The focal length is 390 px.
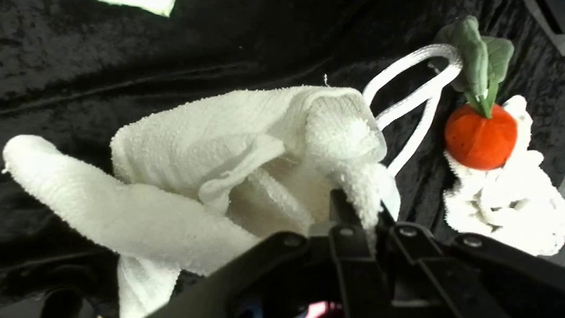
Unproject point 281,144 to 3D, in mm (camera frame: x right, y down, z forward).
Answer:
(-1, -6, 173)

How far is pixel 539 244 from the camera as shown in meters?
0.544

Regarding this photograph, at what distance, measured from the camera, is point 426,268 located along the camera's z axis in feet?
0.327

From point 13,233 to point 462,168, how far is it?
481mm

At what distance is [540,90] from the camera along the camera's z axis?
22.40 inches

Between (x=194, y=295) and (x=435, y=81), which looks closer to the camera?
(x=194, y=295)

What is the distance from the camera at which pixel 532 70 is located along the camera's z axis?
1.814 ft

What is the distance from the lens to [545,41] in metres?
0.554

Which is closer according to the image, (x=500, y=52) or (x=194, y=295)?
(x=194, y=295)

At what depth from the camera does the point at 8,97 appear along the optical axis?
30.5 centimetres

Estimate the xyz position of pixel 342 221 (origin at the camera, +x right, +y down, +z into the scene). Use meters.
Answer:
(0.022, 0.022, 0.139)

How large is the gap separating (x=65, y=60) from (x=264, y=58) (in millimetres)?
174

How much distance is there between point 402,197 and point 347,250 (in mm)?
403

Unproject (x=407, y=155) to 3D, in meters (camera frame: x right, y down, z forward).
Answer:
(0.154, -0.005, 0.477)

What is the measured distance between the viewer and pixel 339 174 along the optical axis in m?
0.162

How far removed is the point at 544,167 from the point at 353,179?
0.592m

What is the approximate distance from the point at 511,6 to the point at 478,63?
17.9cm

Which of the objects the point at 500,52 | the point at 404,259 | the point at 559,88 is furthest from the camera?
the point at 559,88

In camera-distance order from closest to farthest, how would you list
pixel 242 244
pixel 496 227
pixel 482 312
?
1. pixel 482 312
2. pixel 242 244
3. pixel 496 227

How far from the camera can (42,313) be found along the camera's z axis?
0.300 m

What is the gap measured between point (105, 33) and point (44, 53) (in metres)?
0.049

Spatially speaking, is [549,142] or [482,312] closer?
[482,312]

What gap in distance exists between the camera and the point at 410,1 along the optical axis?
447mm
